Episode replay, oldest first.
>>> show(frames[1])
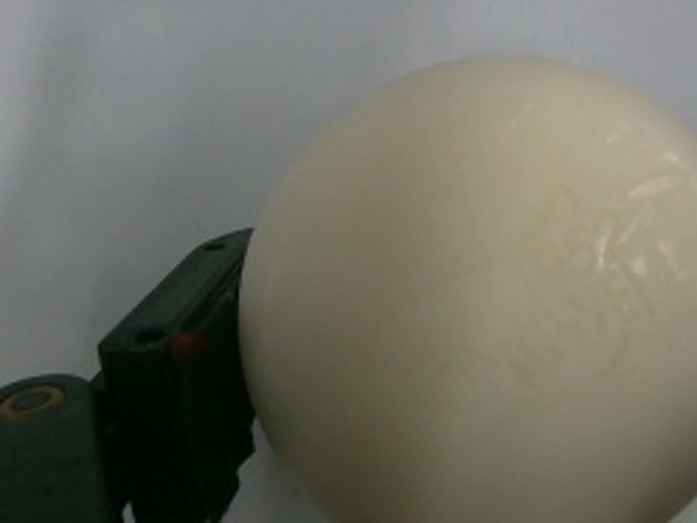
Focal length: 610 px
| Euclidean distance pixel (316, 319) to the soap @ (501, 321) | 0.8in |
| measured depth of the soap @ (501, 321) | 2.5in |
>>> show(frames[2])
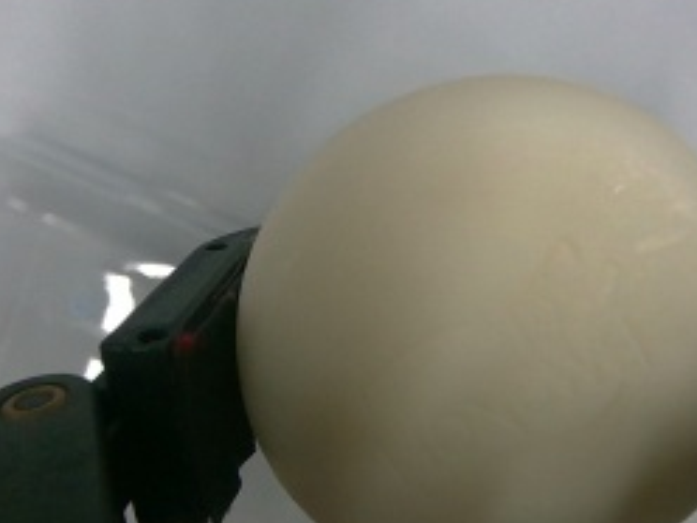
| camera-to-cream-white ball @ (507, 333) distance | 2.6in |
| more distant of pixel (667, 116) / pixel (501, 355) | pixel (667, 116) |
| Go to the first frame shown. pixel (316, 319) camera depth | 2.8in |
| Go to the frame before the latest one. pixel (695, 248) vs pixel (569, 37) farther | pixel (569, 37) |
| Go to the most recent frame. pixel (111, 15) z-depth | 5.7in |
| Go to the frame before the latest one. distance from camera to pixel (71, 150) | 4.6in |
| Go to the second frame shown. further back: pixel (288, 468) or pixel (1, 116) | pixel (1, 116) |
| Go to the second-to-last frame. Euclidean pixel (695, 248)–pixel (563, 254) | 0.6in |
